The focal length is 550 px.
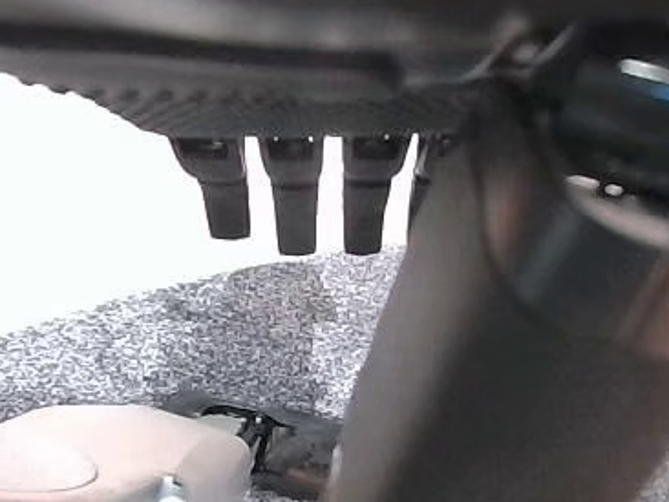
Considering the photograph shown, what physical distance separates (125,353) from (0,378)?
95mm

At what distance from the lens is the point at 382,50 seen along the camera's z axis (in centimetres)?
5.6

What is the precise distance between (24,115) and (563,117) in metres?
0.559

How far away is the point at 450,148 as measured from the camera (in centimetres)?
6.1

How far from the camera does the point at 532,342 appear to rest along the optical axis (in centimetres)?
4.7

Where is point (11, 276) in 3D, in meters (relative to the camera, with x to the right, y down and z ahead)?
(-0.271, 0.022, 0.468)

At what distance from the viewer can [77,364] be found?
17.96 inches

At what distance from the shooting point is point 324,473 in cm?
43.4

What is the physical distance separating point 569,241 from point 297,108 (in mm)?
39

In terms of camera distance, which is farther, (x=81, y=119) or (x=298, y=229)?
(x=81, y=119)

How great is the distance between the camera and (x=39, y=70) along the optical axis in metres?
0.062

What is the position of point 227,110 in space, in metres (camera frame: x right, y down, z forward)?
(-0.014, -0.018, 0.074)

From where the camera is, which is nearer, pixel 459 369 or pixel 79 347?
pixel 459 369

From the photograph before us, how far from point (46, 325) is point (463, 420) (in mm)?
482

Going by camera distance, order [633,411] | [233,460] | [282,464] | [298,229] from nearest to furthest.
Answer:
1. [633,411]
2. [298,229]
3. [233,460]
4. [282,464]

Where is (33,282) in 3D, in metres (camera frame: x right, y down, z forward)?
(-0.254, 0.027, 0.470)

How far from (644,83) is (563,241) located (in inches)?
0.71

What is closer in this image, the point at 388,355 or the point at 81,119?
the point at 388,355

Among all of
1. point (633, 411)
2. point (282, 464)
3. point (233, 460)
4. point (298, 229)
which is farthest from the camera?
point (282, 464)

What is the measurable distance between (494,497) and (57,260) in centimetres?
49.3

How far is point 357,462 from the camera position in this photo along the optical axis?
6.9 centimetres

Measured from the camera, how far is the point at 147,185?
509 mm

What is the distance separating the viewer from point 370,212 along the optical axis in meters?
0.169
